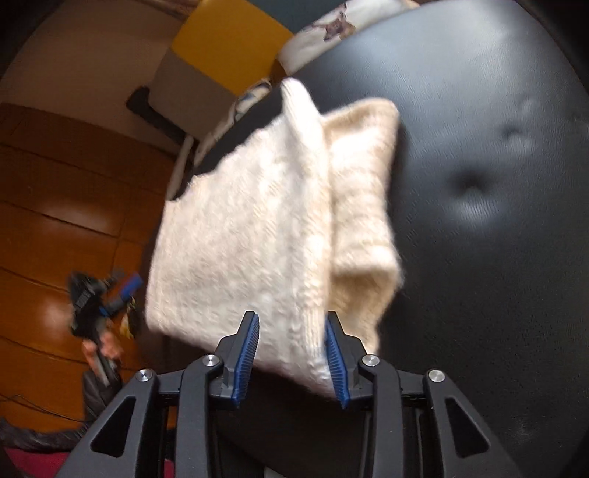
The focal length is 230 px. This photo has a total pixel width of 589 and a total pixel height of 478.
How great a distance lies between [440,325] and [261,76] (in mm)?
975

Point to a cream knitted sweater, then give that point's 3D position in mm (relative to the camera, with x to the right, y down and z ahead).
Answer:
[249, 228], at (-32, -23, 181)

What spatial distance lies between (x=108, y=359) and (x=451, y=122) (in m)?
0.554

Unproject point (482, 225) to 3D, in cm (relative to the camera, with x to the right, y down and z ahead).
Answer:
(10.9, -1.7, 9.5)

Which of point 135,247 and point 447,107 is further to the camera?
point 135,247

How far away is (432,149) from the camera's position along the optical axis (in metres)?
0.125

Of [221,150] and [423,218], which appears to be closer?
[423,218]

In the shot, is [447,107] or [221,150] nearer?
[447,107]

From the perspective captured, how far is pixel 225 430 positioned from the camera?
0.662 ft

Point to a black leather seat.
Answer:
(478, 257)

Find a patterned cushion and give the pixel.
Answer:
(324,29)

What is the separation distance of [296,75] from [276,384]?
1.399 ft

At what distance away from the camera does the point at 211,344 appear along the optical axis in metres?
0.182

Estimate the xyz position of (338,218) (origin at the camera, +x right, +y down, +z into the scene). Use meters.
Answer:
(0.028, -0.022, 0.128)

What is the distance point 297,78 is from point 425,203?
12.17 inches

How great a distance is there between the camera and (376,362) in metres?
0.070

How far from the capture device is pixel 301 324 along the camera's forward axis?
0.109 metres

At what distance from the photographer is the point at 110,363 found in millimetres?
283

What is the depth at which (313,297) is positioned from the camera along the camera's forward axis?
0.109m

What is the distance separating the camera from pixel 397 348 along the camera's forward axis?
11.7cm
